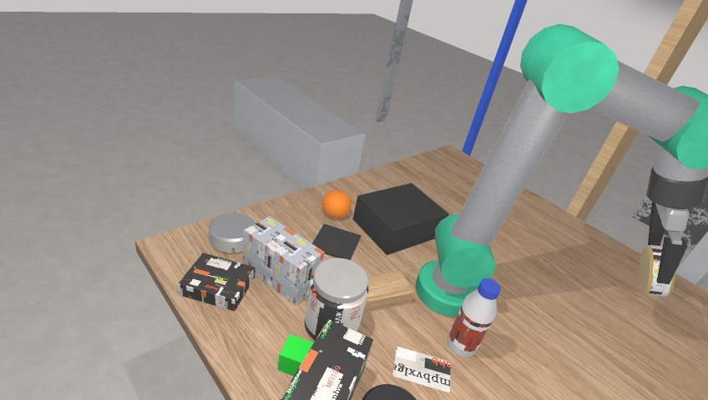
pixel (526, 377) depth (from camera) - 0.656 metres
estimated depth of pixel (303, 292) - 0.695 metres
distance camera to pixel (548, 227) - 1.021 metres
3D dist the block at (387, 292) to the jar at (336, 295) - 0.158 metres
